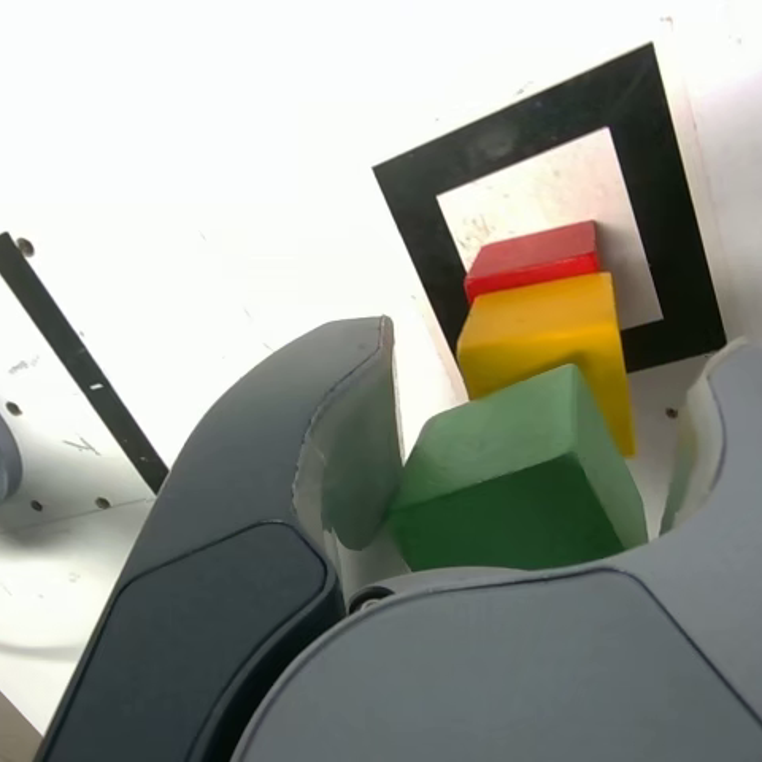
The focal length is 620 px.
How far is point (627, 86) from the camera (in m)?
0.19
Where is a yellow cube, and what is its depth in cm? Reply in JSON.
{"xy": [543, 332], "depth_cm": 15.6}
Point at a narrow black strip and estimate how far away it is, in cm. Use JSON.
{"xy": [67, 357], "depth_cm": 30.6}
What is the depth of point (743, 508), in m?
0.07
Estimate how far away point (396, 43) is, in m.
0.20
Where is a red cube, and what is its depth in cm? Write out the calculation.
Location: (534, 259)
Edges: (466, 276), (598, 244)
Apparent size = √((598 - 466)² + (276 - 244)²) = 136 px
Real size ≈ 4.0 cm
Depth = focal length · real size / apparent size = 620 · 4.0 / 136 = 18.2 cm
